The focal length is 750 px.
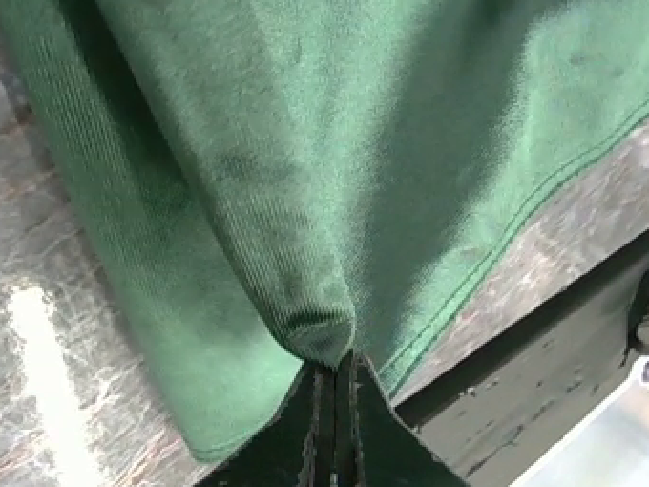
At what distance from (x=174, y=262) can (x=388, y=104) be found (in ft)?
0.217

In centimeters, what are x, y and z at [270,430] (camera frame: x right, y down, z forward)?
(-0.8, 2.6, 10.4)

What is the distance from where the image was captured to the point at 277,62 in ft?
0.492

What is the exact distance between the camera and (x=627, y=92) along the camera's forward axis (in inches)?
9.50

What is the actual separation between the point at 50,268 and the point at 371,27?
8.5 cm

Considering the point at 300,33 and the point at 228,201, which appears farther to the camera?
the point at 300,33

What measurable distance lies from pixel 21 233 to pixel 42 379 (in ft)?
0.110

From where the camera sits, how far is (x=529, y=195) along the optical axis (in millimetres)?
240

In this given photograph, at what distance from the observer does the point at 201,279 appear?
0.517ft

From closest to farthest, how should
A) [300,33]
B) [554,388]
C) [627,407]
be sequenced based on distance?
[300,33], [554,388], [627,407]

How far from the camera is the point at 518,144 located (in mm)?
216

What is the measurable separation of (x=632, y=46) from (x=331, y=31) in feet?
0.394

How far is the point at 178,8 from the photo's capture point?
0.121m

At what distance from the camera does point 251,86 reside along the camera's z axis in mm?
132

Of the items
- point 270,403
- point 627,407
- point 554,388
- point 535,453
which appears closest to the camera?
point 270,403

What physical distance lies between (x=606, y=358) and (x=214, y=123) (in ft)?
1.095

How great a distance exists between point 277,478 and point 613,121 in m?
0.202

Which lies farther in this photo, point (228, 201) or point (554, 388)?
point (554, 388)

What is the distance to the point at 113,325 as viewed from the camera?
152 millimetres

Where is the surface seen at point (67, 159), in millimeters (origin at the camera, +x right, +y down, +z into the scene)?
(-42, -14, 124)

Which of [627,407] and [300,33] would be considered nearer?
[300,33]

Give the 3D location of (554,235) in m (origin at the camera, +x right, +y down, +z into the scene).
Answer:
(0.088, -0.003, 0.284)

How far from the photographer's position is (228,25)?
0.128 m
